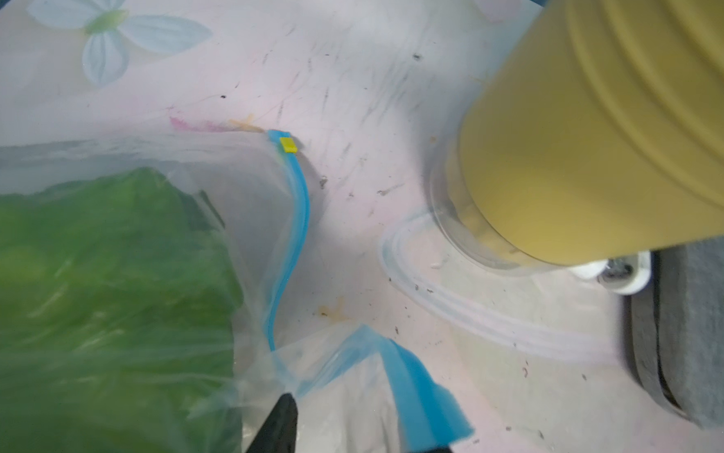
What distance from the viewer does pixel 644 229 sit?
0.097 m

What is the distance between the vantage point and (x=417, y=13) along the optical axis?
246 millimetres

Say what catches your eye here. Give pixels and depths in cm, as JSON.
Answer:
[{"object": "pen cup", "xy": [600, 125], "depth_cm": 8.7}, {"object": "bag", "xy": [239, 181], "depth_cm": 17.2}]

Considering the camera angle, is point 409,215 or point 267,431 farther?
point 409,215

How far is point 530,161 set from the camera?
0.111 meters

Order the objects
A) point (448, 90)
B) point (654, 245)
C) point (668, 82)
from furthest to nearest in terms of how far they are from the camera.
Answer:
point (448, 90) → point (654, 245) → point (668, 82)

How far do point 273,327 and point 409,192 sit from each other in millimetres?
119

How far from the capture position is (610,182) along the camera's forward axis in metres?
0.091

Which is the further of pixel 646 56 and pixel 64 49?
pixel 64 49

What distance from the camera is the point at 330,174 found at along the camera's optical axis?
0.186 m

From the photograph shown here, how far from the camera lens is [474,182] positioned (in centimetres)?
14.3

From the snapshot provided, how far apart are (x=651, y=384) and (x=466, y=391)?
11.4cm

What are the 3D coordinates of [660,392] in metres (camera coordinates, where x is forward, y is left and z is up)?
(0.169, -0.177, -0.092)

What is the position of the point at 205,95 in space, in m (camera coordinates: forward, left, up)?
(0.186, 0.108, 0.083)

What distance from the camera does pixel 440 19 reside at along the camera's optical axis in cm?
24.9

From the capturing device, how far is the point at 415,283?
0.575 ft

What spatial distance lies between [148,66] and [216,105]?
0.175ft

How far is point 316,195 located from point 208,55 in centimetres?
12.6
